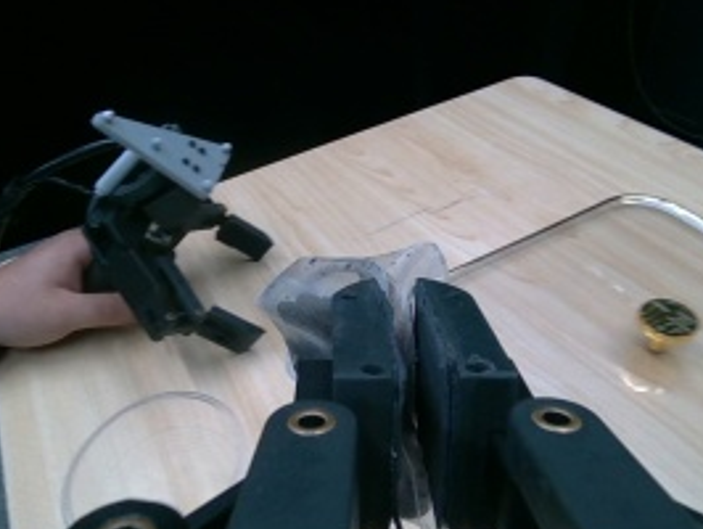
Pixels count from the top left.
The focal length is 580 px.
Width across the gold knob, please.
Approx. 32 millimetres
